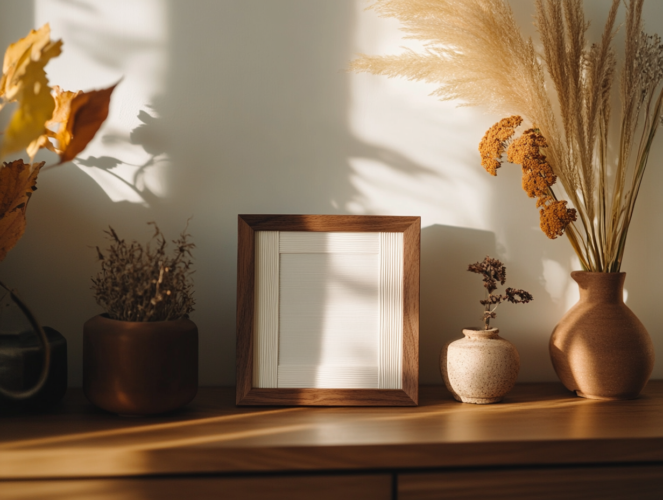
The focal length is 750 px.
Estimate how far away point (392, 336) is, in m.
0.90
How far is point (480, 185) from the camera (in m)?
0.99
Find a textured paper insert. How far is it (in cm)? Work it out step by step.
Pixel: (329, 309)
Edges: (328, 388), (330, 232)
Size in pixels = √((330 − 328)² + (388 − 232)²) = 156 px
Physical size ≈ 18.6 cm
Depth = focal length × physical size ÷ size in pixels = 750 × 18.6 ÷ 156 = 89.4 cm
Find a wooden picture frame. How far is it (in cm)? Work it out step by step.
Pixel: (256, 297)
Edges: (237, 355), (418, 256)
Size in pixels = √((418 − 237)² + (355 − 256)²) = 206 px
Physical size ≈ 24.6 cm
Depth = focal length × physical size ÷ size in pixels = 750 × 24.6 ÷ 206 = 89.6 cm
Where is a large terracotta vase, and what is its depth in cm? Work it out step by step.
Pixel: (601, 341)
Edges: (592, 272), (609, 398)
Size in pixels = √((609 − 592)² + (398 − 272)²) = 127 px
Physical size ≈ 15.5 cm
Depth = focal length × physical size ÷ size in pixels = 750 × 15.5 ÷ 127 = 91.5 cm
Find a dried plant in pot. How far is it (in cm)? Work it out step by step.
Pixel: (142, 328)
Edges: (136, 414), (150, 222)
Size in pixels = √((150 − 136)² + (414 − 222)²) = 193 px
Physical size ≈ 21.1 cm
Depth = focal length × physical size ÷ size in pixels = 750 × 21.1 ÷ 193 = 82.0 cm
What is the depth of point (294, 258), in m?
0.90
